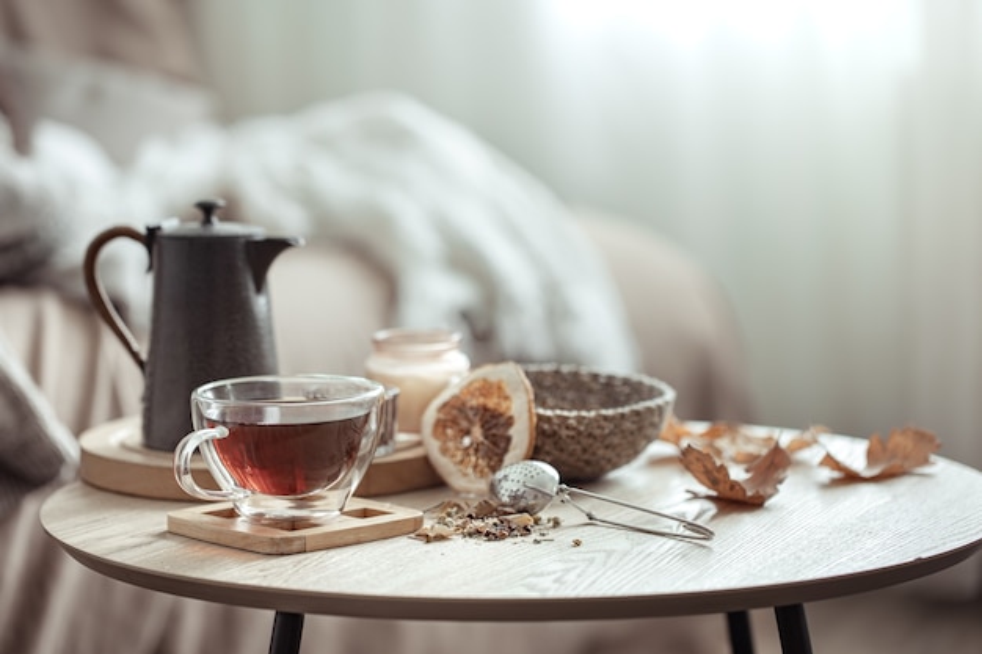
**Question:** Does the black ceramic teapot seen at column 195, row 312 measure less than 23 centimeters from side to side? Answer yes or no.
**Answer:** Yes

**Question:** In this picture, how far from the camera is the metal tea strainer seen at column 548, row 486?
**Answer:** 128.0 centimeters

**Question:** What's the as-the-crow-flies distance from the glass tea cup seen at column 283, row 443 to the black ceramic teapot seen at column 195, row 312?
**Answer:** 20.5 centimeters

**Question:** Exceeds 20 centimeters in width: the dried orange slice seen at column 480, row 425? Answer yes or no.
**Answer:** No

